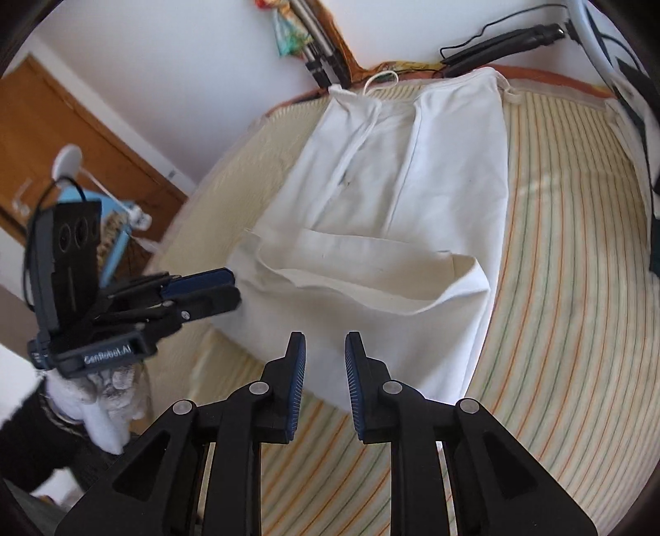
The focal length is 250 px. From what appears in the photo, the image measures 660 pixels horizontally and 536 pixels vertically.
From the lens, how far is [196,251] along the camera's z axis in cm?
32.5

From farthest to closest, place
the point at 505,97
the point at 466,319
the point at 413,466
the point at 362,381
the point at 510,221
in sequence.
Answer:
the point at 505,97 > the point at 510,221 > the point at 466,319 > the point at 362,381 > the point at 413,466

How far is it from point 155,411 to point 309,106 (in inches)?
20.30

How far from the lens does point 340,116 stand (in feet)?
0.868

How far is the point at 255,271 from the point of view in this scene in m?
0.195

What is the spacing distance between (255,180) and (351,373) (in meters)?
0.306

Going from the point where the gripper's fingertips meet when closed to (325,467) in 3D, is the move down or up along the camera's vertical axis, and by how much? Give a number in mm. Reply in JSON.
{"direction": "down", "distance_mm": 76}

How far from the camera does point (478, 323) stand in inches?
4.14

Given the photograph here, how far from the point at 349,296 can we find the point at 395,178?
10.6 cm

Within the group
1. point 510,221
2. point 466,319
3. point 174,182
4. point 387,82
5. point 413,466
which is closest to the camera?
point 413,466

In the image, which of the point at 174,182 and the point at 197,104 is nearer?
the point at 197,104

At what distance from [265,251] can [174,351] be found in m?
0.166

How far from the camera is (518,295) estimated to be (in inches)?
4.26

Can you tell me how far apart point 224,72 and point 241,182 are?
449 millimetres

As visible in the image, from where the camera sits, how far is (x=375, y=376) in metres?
0.085

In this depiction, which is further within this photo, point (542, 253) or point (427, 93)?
point (427, 93)

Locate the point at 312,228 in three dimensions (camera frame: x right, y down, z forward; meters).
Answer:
(-0.010, -0.037, 0.206)

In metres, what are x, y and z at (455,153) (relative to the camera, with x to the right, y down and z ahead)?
(0.107, -0.098, 0.171)

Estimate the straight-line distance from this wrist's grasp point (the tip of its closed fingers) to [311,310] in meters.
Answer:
0.028

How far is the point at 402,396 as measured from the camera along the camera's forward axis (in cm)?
7.2

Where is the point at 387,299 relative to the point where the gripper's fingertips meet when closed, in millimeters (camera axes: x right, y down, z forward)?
(30, -24, -8)

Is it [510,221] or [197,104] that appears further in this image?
[197,104]

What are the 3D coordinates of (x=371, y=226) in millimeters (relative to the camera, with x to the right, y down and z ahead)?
(33, -33, 174)

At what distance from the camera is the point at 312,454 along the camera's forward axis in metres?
0.124

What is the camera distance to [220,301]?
15.8 cm

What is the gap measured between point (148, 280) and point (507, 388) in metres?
0.259

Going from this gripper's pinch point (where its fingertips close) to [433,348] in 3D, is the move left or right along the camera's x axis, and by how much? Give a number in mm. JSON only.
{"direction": "right", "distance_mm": 49}
